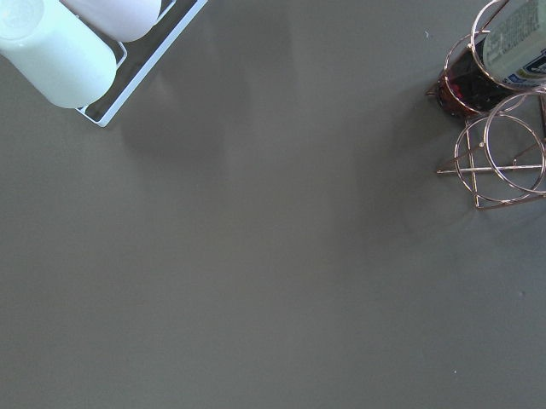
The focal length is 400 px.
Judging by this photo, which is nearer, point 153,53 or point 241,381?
point 241,381

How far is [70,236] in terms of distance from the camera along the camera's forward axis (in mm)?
429

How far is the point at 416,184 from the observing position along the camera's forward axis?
42.7 cm

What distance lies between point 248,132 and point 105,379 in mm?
301

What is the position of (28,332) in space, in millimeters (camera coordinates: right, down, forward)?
(-260, 134, 419)

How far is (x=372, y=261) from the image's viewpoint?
1.370 ft

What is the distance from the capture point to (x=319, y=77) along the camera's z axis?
443 millimetres

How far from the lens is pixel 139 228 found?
42.8 cm

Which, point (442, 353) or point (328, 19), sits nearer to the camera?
point (442, 353)

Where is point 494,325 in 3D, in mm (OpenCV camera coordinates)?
(227, 123, 407)

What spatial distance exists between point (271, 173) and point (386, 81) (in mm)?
165

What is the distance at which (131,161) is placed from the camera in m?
0.436

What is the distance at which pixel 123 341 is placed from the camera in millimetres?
415

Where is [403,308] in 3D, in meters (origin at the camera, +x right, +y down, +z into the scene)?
(0.135, 0.106, 0.411)

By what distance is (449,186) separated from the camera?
16.84 inches

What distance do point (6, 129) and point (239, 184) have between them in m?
0.272

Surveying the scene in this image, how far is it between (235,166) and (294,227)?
92 mm

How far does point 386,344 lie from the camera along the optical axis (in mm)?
407

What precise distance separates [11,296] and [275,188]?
30.5 cm

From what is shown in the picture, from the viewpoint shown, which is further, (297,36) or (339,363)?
(297,36)

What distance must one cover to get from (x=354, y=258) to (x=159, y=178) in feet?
0.746
